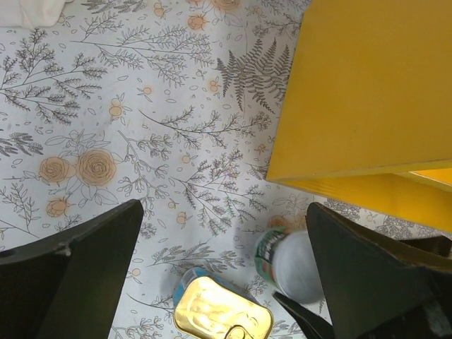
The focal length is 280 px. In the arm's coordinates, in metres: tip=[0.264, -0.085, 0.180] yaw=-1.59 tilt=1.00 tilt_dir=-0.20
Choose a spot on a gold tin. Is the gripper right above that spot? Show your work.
Gold tin: pixel (209, 312)
Where the gripper would land: (183, 203)
Offset right in the image: about 0.021 m
Offset up in the image: about -0.105 m
Image right, in the arm's axes = (cos(yaw), sin(yaw)) = (cos(-1.59), sin(-1.59)) = (-0.019, -1.000)
Image up, in the arm's axes = (-sin(yaw), cos(yaw)) = (1.000, -0.019)
Move = offset right * image right + offset up * image up = 0.021 * (-0.019, -1.000) + (-0.105) * (1.000, -0.019) = (-0.105, -0.019) m
Goal = tip + move = (0.264, -0.085) + (-0.105, -0.019) = (0.159, -0.104) m
Length of the move = sqrt((-0.105)^2 + (-0.019)^2) = 0.107 m
Lined up (within 0.02 m)? 0.107 >= 0.02, so no
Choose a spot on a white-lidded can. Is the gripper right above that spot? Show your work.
White-lidded can: pixel (284, 260)
Where the gripper would land: (183, 203)
Offset right in the image: about 0.084 m
Offset up in the image: about -0.051 m
Image right, in the arm's axes = (cos(yaw), sin(yaw)) = (cos(-1.59), sin(-1.59)) = (-0.019, -1.000)
Image up, in the arm's axes = (-sin(yaw), cos(yaw)) = (1.000, -0.019)
Move = offset right * image right + offset up * image up = 0.084 * (-0.019, -1.000) + (-0.051) * (1.000, -0.019) = (-0.053, -0.083) m
Goal = tip + move = (0.264, -0.085) + (-0.053, -0.083) = (0.211, -0.168) m
Length of the move = sqrt((-0.053)^2 + (-0.083)^2) = 0.098 m
Lined up (within 0.02 m)? 0.098 >= 0.02, so no
